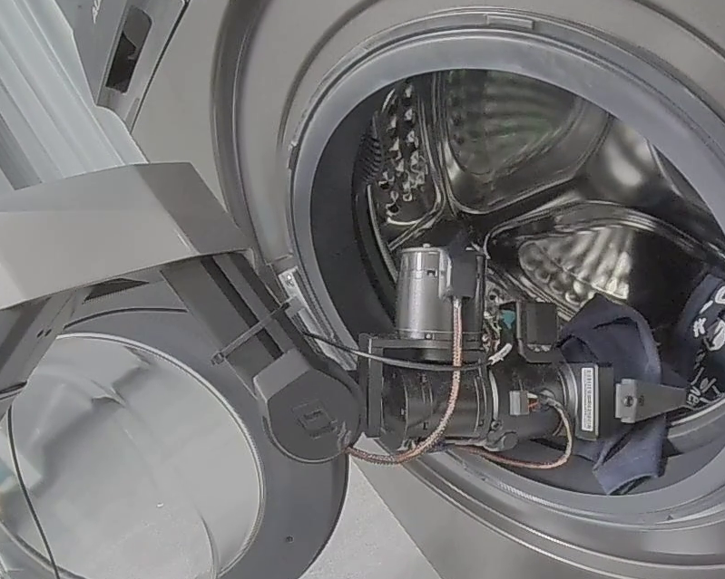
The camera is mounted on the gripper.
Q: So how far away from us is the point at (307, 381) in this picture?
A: Close to 26 cm.
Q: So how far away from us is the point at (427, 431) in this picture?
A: Close to 27 cm.
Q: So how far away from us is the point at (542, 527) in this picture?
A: Close to 34 cm.
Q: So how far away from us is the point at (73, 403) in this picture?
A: Close to 37 cm.
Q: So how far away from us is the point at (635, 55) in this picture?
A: Close to 14 cm.
